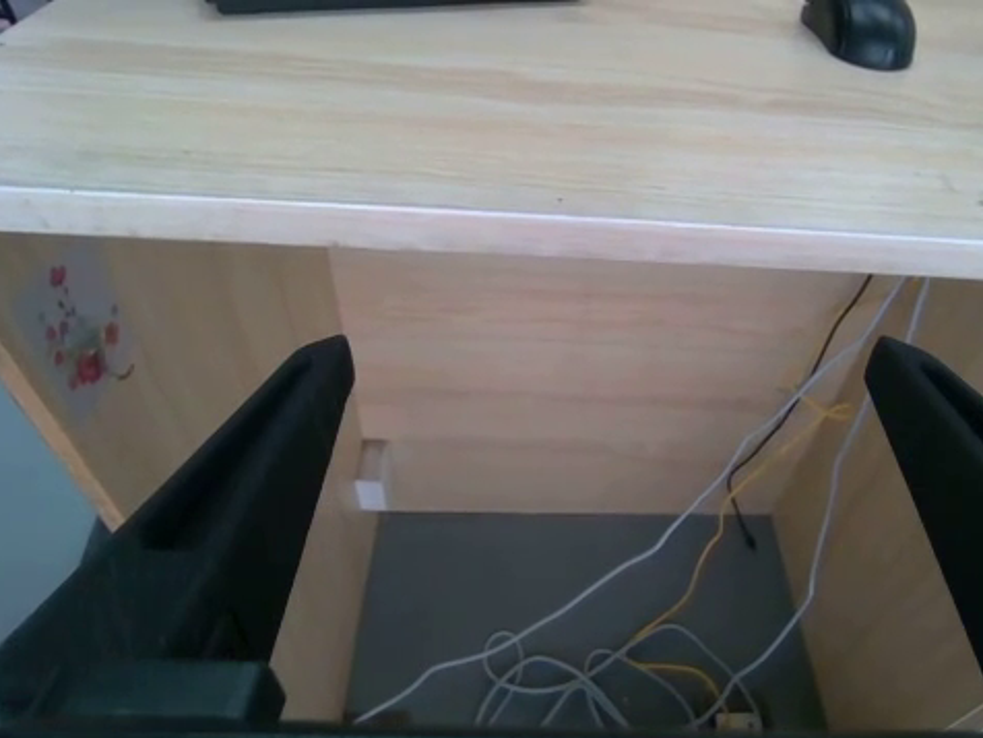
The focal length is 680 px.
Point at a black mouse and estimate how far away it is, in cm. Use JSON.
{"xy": [884, 40], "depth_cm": 39.1}
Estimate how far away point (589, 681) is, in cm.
106.5
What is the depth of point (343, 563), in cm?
98.9
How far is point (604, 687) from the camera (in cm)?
106.3
